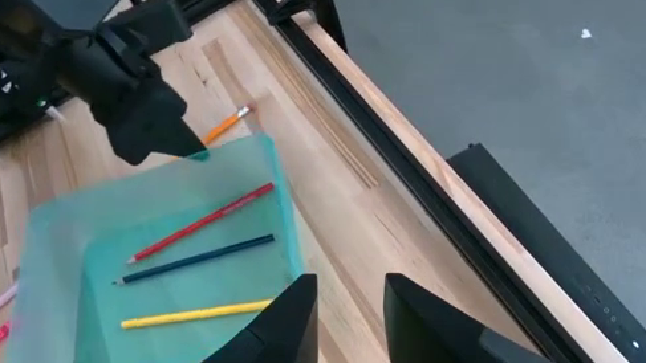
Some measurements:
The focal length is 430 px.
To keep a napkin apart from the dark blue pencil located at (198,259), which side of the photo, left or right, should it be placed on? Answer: right
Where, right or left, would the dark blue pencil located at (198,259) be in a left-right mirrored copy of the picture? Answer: right
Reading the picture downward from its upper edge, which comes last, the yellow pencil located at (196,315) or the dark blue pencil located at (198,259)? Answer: the yellow pencil
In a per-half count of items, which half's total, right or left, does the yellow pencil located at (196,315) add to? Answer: left
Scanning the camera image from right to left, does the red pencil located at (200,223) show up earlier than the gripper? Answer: no
